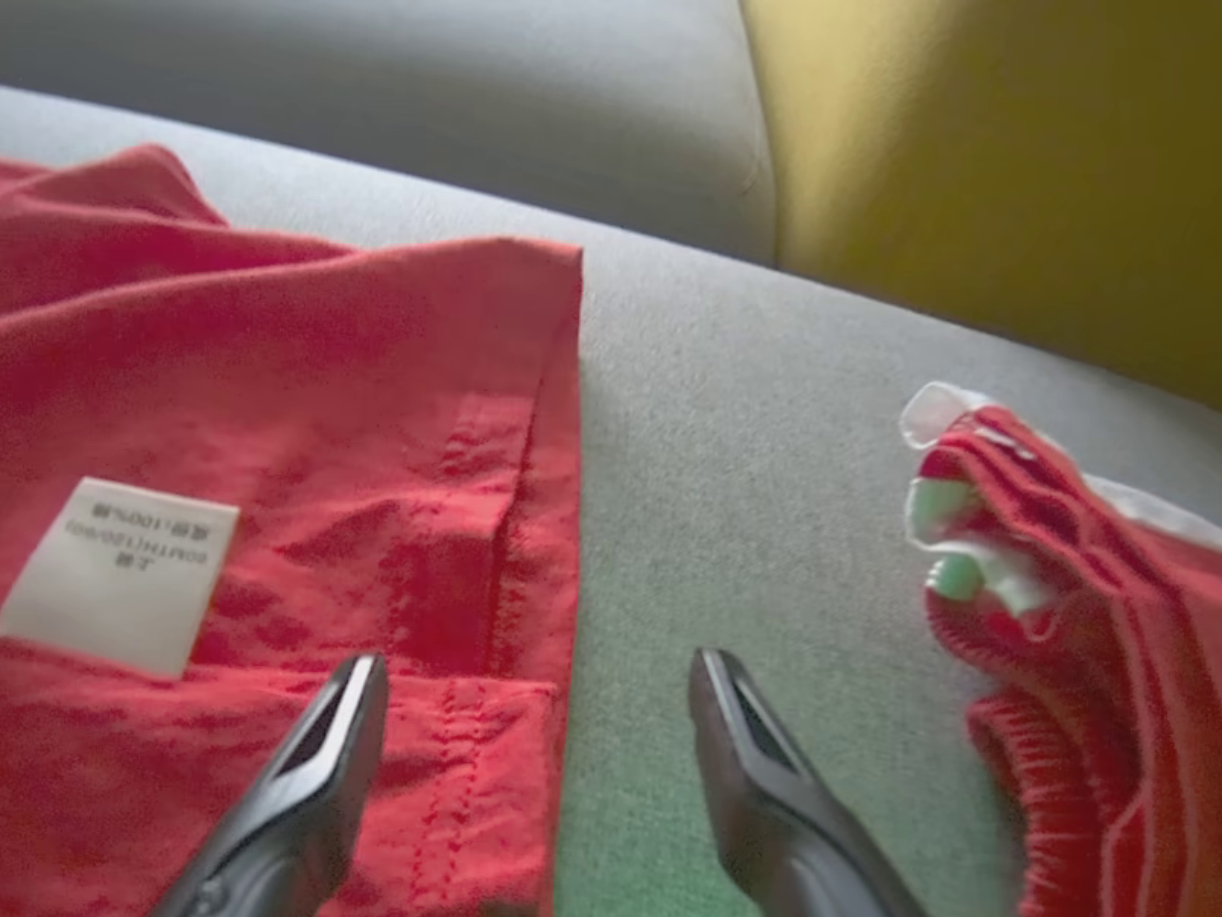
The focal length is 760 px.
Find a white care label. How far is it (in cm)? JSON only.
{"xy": [107, 598], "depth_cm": 12.3}
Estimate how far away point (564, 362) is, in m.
0.197
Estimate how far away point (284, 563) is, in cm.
14.2
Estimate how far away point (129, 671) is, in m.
0.117
